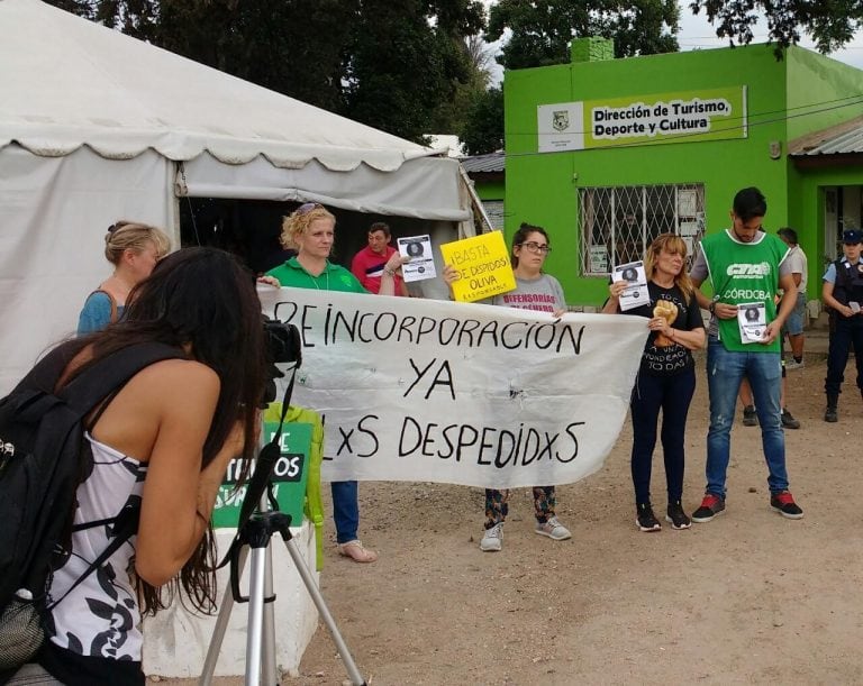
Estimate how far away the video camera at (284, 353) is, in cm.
296.7
